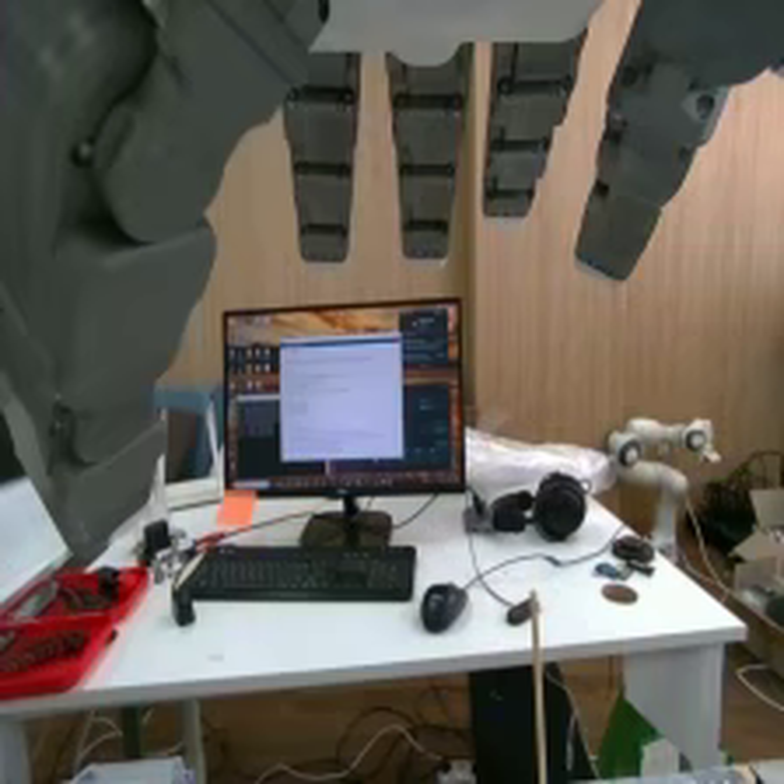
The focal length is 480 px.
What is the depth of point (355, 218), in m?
2.642
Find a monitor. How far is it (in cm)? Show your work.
Location: (337, 400)
Endpoints: (227, 426), (465, 418)
Size in pixels = √((465 − 227)² + (426 − 418)²) = 238 px
Actual size ≈ 52.5 cm
Depth = focal length × actual size / size in pixels = 480 × 52.5 / 238 = 105.9 cm
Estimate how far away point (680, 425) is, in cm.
273.8
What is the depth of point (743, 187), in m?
2.686
